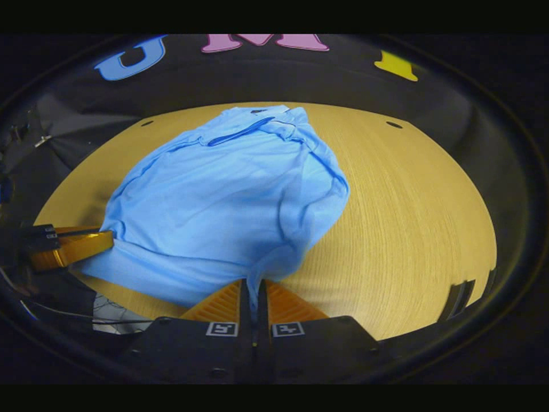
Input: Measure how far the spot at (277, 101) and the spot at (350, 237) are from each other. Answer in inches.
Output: Around 24.8 in
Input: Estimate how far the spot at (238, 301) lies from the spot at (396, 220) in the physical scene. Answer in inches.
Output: Around 8.9 in
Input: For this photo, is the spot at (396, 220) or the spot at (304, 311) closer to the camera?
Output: The spot at (304, 311)
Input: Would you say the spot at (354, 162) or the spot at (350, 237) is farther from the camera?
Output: The spot at (354, 162)
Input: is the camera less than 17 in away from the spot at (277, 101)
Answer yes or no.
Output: No
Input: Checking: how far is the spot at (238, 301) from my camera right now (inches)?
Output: Around 3.8 in
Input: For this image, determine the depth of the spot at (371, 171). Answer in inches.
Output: Around 10.1 in
